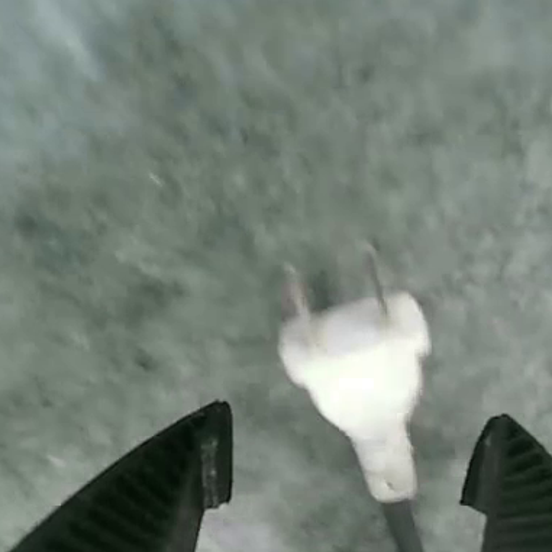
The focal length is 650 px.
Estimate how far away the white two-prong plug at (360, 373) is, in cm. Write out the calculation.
Physical size: about 2.4 cm
Opposite edges: (284, 366), (421, 379)
Size in pixels = sqrt((421 - 284)^2 + (379 - 366)^2) = 138 px
Distance from the camera = focal length * physical size / size in pixels = 650 * 2.4 / 138 = 11.3 cm
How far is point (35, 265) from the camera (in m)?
0.11
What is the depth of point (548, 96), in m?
0.10
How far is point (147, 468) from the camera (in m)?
0.11
